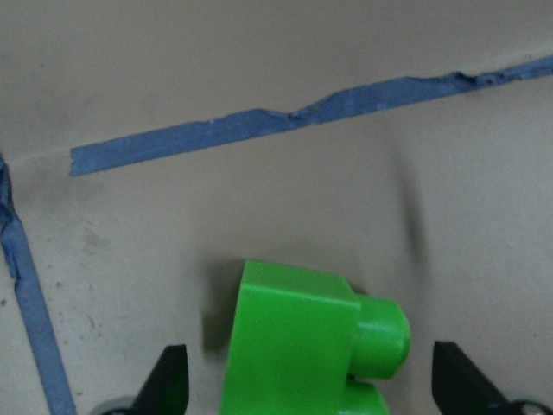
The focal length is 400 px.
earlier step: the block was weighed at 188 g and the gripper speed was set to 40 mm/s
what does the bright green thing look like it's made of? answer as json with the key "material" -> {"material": "plastic"}
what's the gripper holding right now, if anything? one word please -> nothing
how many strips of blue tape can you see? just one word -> two
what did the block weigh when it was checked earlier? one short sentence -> the block weighed 188 g.
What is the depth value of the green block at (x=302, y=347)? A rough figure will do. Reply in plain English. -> 12 cm.
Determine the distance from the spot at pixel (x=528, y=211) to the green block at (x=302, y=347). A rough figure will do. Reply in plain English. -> Around 10 cm.
